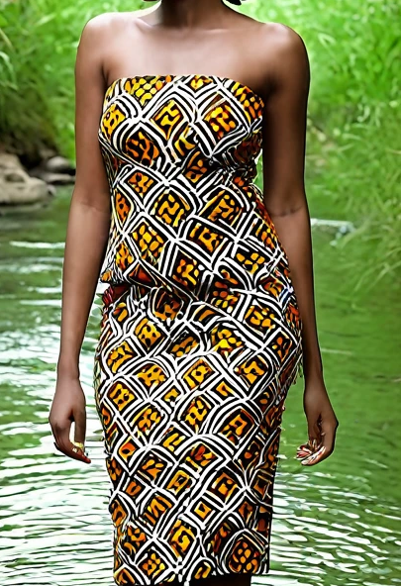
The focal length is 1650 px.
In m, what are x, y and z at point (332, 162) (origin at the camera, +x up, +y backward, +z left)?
(0.69, -8.76, -0.70)

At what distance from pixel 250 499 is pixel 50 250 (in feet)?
22.8

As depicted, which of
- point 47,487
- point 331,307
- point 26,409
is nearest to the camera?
point 47,487

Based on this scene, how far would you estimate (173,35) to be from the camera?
8.29 ft

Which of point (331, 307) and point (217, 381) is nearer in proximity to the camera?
point (217, 381)

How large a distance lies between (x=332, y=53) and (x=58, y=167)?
15.2ft

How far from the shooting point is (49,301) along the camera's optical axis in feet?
25.2

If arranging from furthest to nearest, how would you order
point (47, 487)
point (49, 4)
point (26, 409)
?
point (49, 4)
point (26, 409)
point (47, 487)

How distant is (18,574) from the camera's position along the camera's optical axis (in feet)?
12.9

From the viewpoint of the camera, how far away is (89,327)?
7382 mm

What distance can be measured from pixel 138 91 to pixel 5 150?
10060 millimetres

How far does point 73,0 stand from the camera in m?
13.4

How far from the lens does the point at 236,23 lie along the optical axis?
254cm

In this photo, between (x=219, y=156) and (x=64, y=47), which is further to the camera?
(x=64, y=47)

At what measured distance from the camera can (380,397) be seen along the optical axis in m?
5.75

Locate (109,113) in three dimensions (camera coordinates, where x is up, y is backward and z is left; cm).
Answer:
(27, -248, 14)

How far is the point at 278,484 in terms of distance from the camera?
4.83 metres

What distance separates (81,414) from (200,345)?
0.84ft

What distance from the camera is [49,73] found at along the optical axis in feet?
41.7

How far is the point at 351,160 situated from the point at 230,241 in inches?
220

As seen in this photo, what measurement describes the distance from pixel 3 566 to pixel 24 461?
38.8 inches

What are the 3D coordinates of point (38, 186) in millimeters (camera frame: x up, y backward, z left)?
(766, -11911, 1169)

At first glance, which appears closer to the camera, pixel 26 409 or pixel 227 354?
pixel 227 354
